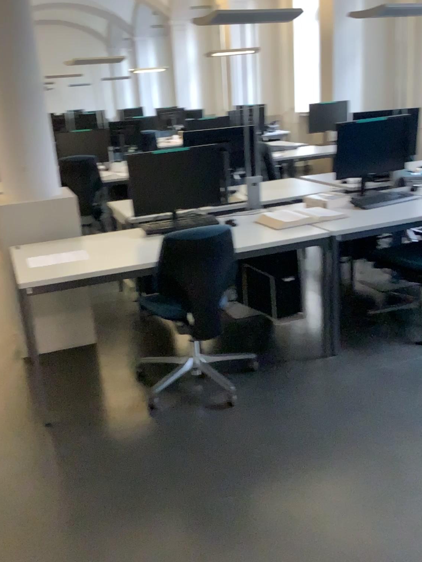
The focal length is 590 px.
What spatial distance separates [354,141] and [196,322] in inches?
70.0

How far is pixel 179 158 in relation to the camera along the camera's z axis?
11.3 feet

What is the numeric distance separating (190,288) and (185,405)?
1.94 ft

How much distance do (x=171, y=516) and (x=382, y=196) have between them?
2477mm

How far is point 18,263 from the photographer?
9.65ft

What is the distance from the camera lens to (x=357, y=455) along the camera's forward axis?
249 cm

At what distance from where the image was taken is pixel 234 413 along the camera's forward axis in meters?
2.87

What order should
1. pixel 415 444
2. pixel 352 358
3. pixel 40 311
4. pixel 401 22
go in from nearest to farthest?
pixel 415 444
pixel 352 358
pixel 40 311
pixel 401 22

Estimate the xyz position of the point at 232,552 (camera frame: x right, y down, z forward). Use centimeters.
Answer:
(7, 91, 200)

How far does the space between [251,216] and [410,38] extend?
1753 millimetres

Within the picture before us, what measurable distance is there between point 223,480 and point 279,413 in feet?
1.84

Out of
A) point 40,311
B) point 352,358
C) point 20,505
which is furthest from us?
point 40,311

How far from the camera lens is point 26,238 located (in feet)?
11.3

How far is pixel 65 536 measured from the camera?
2.13 meters

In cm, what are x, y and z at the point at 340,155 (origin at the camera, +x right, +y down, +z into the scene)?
(85, -83, 392)

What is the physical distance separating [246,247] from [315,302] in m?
0.59

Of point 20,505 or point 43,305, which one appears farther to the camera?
point 43,305

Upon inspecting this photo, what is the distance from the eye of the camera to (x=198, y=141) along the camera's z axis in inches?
161

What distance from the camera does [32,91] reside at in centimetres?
341

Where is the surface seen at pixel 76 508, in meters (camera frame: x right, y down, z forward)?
(-0.51, 0.87, 2.27)

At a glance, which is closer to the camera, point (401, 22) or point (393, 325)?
point (393, 325)

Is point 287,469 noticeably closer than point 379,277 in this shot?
Yes

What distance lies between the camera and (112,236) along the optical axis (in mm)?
3314
